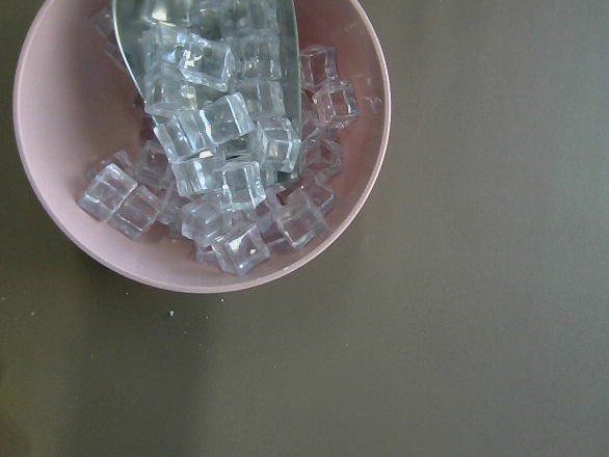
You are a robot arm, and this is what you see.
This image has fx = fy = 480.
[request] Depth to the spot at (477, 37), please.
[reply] 354 millimetres
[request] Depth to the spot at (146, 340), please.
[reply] 350 millimetres
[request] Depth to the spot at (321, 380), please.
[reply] 353 millimetres
